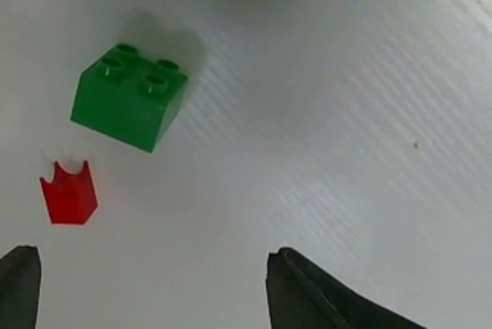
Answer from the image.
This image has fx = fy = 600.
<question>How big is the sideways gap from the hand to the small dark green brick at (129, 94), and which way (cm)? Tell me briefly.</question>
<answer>0.8 cm left, roughly.</answer>
